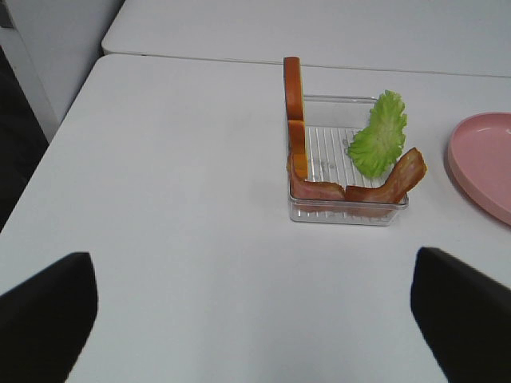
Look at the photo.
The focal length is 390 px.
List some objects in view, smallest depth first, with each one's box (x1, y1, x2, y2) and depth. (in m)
green lettuce leaf: [348, 90, 407, 178], 0.524 m
pink plate: [448, 113, 511, 225], 0.561 m
clear plastic basket: [288, 95, 408, 226], 0.587 m

